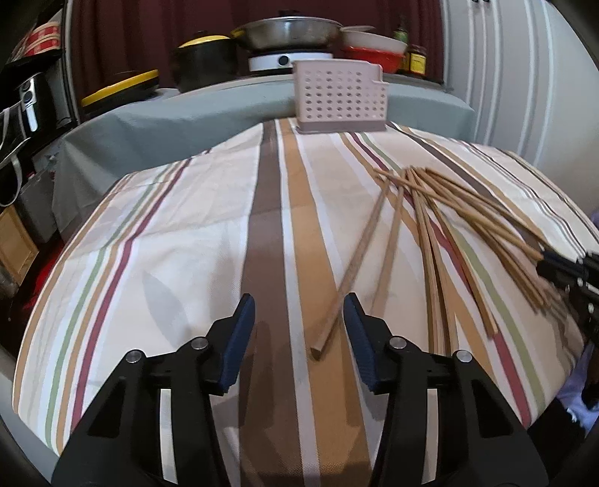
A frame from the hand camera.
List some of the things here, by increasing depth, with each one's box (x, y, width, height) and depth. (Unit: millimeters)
white plastic basket: [293, 59, 95, 74]; 353 mm
white portable stove: [248, 49, 85, 24]; 448 mm
black pot: [171, 32, 67, 61]; 453 mm
red bowl: [342, 46, 61, 27]; 506 mm

